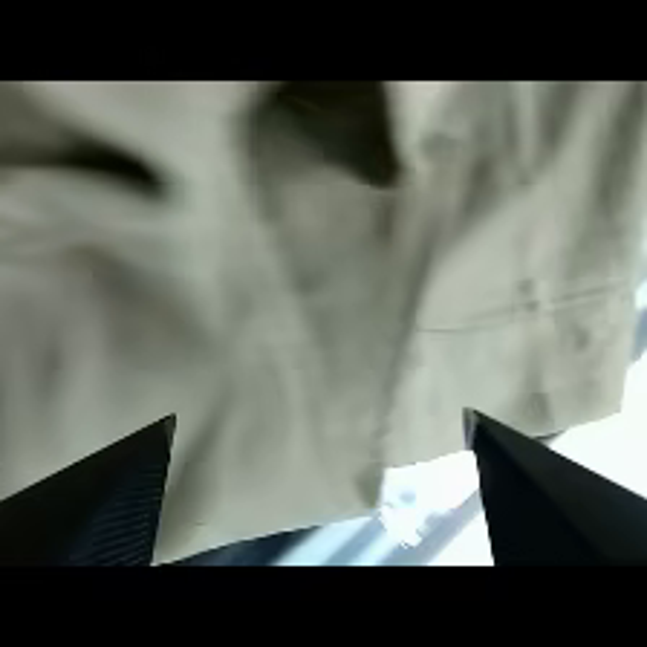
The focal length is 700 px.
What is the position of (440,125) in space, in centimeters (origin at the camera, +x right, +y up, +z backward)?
(4.9, 7.4, -24.4)

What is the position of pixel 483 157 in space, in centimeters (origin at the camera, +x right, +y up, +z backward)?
(6.5, 6.4, -24.9)

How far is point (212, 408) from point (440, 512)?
0.338ft

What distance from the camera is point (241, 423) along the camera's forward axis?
23.5 centimetres

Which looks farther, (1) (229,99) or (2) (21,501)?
(1) (229,99)

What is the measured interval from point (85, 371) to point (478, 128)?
16.0 centimetres

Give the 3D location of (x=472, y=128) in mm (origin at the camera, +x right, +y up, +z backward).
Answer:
(61, 73, -247)

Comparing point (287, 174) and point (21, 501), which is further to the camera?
point (287, 174)

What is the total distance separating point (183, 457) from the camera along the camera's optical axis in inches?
9.20

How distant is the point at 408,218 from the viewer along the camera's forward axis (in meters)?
0.246

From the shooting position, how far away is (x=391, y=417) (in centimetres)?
26.0

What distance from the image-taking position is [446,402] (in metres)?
0.263

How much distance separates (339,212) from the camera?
0.785 feet

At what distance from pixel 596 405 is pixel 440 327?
0.073 metres

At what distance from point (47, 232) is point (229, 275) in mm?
59

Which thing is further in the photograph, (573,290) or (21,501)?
(573,290)

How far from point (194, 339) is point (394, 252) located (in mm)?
76

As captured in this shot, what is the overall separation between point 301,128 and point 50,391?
11.9 cm

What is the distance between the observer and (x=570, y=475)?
0.094 metres

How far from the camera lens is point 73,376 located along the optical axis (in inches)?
8.75

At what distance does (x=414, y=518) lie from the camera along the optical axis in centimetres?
26.9
